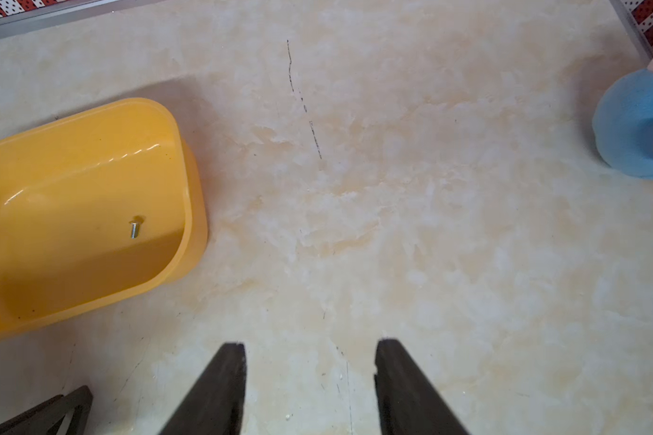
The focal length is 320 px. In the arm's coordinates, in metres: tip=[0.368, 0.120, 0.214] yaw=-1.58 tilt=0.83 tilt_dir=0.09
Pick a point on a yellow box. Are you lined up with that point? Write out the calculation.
Yellow box: at (24, 252)
Where the gripper would land if lowered straight down: (330, 334)
Offset right in the picture ~ -0.314 m
Offset up in the picture ~ 0.069 m
Picture right, in the arm's axes = (cos(yaw), sin(yaw)) = (cos(-1.58), sin(-1.58)) = (-0.009, -1.000)
Picture up, in the arm's axes = (-sin(yaw), cos(yaw)) = (1.000, -0.009)
Move = offset right * picture right + offset up * picture up = -0.314 * (-0.009, -1.000) + 0.069 * (1.000, -0.009) = (0.072, 0.313) m
Target = tip + move = (0.368, 0.120) + (0.072, 0.313) = (0.440, 0.433) m
Distance to move = sqrt(0.072**2 + 0.313**2) = 0.321 m
Lined up (within 0.02 m)? 0.321 >= 0.02, so no
